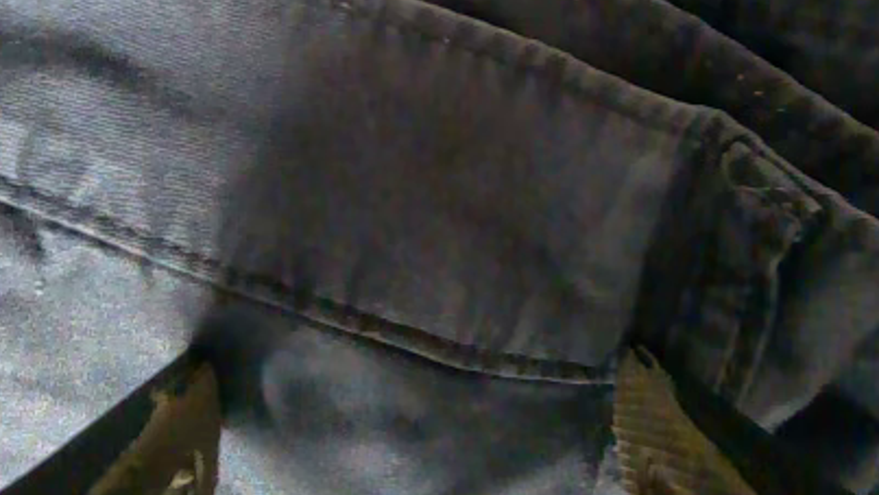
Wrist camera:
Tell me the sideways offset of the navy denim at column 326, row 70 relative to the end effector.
1.0 centimetres to the left, roughly.
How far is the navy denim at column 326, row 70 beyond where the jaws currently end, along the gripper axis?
The navy denim at column 326, row 70: 0.9 centimetres.
